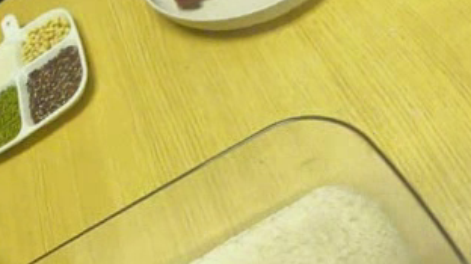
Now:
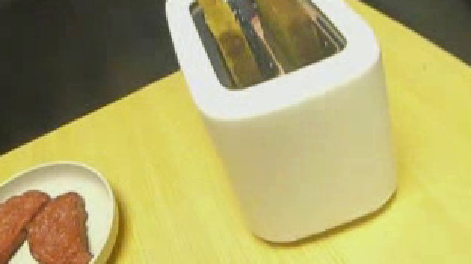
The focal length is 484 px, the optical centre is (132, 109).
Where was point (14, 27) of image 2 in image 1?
out of view
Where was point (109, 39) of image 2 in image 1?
out of view
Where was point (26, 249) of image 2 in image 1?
out of view
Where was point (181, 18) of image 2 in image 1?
out of view
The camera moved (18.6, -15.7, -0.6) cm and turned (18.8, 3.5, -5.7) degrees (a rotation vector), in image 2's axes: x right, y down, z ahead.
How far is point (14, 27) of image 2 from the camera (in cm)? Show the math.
In image 1: out of view, so can't triangulate
Depth by eye: about 64.4 cm
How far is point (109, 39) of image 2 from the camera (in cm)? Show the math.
In image 1: out of view, so can't triangulate
Depth by eye: about 68.4 cm
